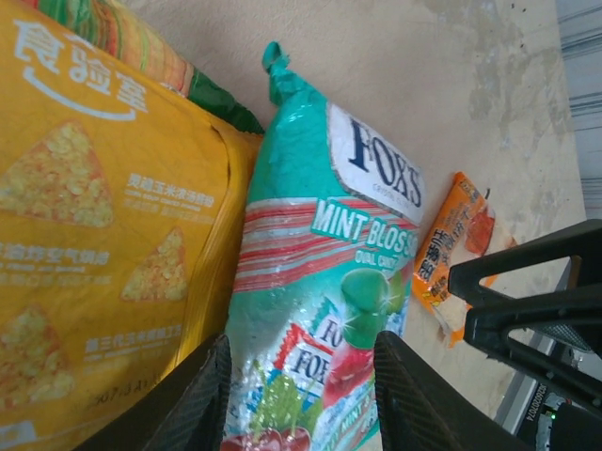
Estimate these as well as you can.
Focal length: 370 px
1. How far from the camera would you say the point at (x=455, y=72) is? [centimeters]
25.2 cm.
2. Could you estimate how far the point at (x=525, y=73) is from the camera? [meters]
0.326 m.
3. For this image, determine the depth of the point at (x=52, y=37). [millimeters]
68 mm.
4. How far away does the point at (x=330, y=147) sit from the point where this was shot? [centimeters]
11.3 cm.
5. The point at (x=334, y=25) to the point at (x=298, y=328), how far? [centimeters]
14.8 cm.
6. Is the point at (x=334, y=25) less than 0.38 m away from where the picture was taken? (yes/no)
Yes.
